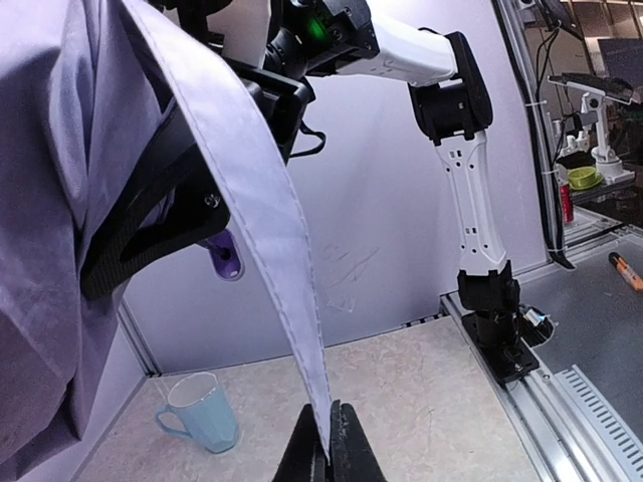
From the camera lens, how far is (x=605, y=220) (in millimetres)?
776

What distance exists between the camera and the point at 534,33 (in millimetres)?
564

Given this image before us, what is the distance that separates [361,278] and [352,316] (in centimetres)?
9.2

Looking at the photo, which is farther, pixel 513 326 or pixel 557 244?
pixel 557 244

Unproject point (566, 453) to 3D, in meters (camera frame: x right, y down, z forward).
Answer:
(0.274, 0.238, 0.282)

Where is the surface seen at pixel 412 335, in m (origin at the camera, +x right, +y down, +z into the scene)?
(0.168, 0.176, 0.633)

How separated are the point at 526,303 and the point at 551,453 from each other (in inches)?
13.51

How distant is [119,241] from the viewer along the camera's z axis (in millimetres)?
105

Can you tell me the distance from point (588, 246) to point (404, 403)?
23.59 inches

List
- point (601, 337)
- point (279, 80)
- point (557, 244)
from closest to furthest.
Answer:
point (279, 80), point (601, 337), point (557, 244)

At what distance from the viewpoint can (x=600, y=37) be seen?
105.42 inches

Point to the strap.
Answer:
[269, 211]

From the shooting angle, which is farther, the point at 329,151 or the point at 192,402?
the point at 329,151

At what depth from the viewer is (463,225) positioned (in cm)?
45.3

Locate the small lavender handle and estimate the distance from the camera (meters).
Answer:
[226,257], 0.319 meters

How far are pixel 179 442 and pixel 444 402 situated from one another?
0.433 metres

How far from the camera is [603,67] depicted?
107.74 inches

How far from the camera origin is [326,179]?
68.5 centimetres

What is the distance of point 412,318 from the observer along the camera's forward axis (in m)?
0.759

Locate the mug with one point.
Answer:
(201, 412)
